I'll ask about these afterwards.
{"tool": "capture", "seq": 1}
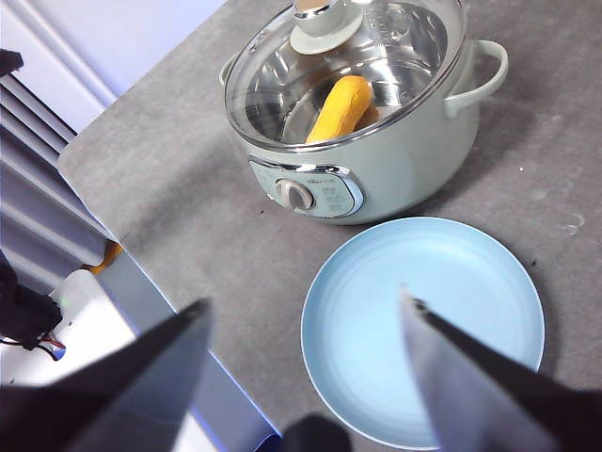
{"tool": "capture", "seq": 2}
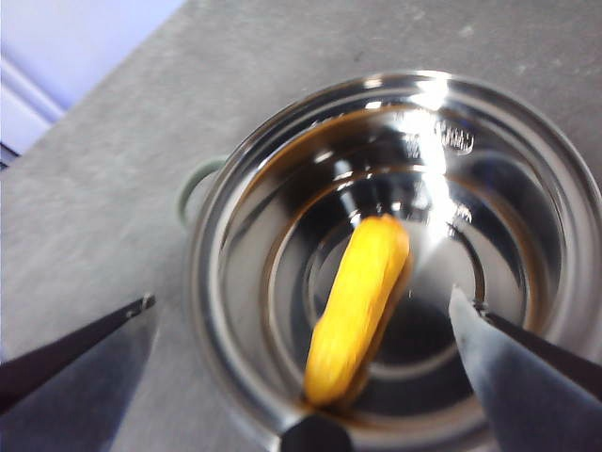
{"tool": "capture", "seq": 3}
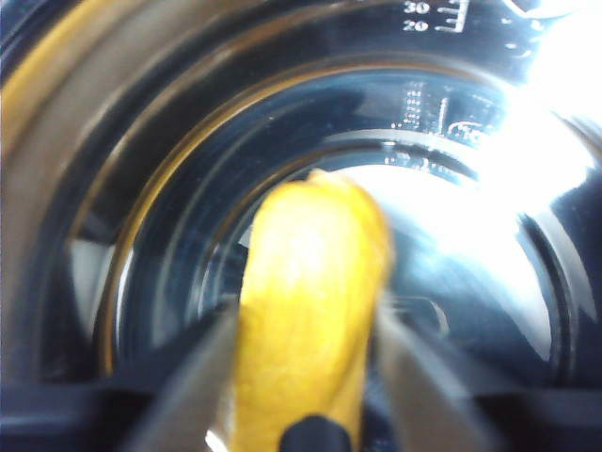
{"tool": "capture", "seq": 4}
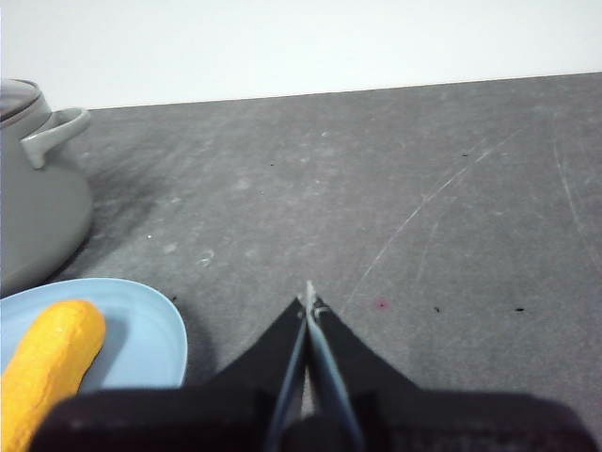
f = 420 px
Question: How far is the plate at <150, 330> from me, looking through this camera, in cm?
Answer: 29.4cm

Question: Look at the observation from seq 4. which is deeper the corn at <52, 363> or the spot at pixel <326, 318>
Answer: The corn at <52, 363>

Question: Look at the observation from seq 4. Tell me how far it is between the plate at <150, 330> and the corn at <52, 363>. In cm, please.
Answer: 6.5cm

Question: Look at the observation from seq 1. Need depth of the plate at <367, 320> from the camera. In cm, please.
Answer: 39.2cm

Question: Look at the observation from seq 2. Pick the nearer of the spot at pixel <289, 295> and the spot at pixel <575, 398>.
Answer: The spot at pixel <575, 398>

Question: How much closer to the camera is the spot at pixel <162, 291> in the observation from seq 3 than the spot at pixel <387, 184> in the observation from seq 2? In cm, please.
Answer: 17.3cm

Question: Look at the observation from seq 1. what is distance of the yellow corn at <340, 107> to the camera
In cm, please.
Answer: 44.6cm

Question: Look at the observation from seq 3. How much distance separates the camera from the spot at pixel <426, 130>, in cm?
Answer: 16.6cm

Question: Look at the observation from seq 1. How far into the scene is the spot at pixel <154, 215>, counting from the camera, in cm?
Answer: 59.1cm

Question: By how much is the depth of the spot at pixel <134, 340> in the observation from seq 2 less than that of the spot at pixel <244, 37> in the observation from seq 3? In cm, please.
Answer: 3.1cm

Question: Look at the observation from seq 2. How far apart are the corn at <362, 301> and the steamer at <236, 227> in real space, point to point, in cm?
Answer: 10.1cm

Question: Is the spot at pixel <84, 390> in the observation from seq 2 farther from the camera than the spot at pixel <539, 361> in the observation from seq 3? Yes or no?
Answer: No

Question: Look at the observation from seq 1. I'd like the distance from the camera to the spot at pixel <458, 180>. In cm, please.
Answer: 44.7cm

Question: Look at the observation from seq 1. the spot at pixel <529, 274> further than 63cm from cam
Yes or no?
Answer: No

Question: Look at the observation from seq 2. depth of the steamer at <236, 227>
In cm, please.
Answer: 29.8cm

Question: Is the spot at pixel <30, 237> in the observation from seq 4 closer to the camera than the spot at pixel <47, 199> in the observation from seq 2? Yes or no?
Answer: Yes

